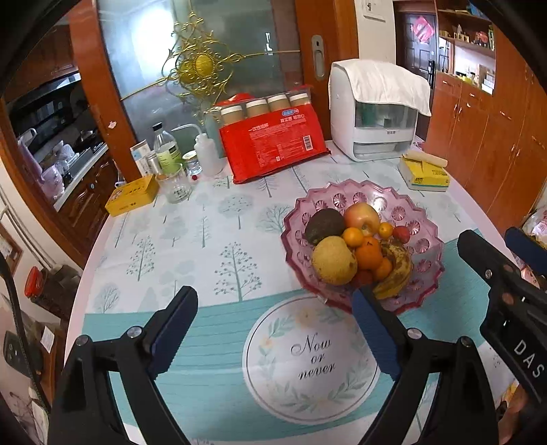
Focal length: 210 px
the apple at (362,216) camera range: 33 cm
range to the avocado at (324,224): 32 cm
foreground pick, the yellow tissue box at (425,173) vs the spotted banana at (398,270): The spotted banana
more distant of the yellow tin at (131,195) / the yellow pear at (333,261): The yellow tin
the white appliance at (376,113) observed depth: 44 cm
